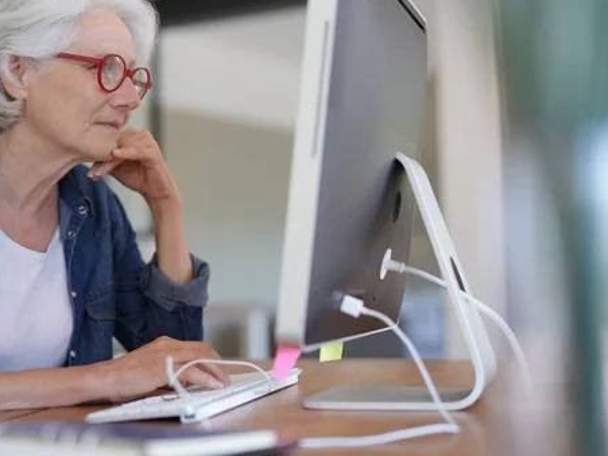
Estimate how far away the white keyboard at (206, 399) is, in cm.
100.1
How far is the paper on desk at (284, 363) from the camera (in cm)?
89.6
